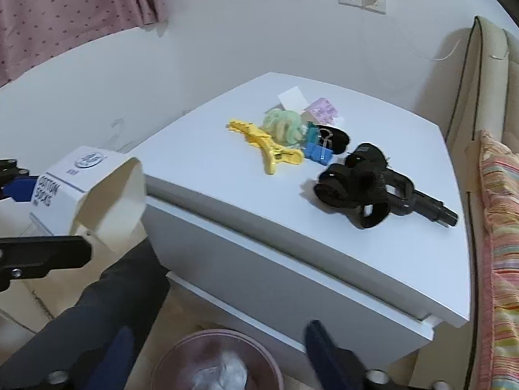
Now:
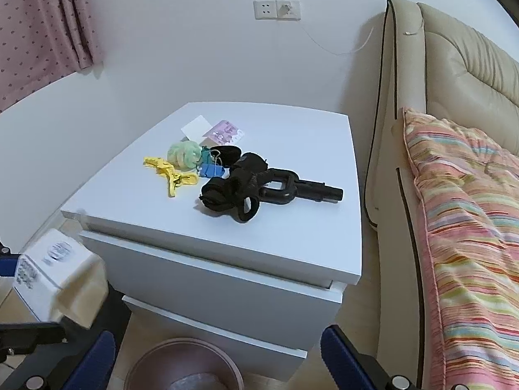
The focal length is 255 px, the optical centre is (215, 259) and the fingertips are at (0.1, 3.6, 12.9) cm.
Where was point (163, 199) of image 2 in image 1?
[258, 175]
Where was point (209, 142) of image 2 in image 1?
[312, 119]
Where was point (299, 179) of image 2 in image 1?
[416, 190]
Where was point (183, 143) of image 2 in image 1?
[284, 112]
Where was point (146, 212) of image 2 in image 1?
[236, 188]
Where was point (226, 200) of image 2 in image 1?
[349, 196]
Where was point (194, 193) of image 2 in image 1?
[299, 176]
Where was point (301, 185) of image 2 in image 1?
[419, 198]
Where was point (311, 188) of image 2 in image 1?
[429, 205]
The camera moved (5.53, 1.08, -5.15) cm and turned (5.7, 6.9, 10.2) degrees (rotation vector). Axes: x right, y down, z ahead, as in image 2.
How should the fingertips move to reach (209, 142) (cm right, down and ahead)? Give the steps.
Same point in image 1: (312, 119)
Lens distortion: too large to triangulate
Depth ≈ 31.3 cm
Right of the camera ≈ -0.8 cm
Down from the camera ≈ -15.4 cm
From the fingertips = (right, down, depth) − fingertips = (-0.8, -15.4, 31.3) − (0.1, 3.6, 12.9) = (-0.9, -19.0, 18.4) cm
Would closing now pinch that exact spot? no
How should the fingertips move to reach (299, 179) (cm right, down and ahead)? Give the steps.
Same point in image 1: (416, 190)
Lens distortion: too large to triangulate
Depth ≈ 24.3 cm
Right of the camera ≈ 8.5 cm
Down from the camera ≈ -8.2 cm
From the fingertips = (right, down, depth) − fingertips = (8.5, -8.2, 24.3) − (0.1, 3.6, 12.9) = (8.4, -11.8, 11.4) cm
Would closing now pinch that exact spot? no
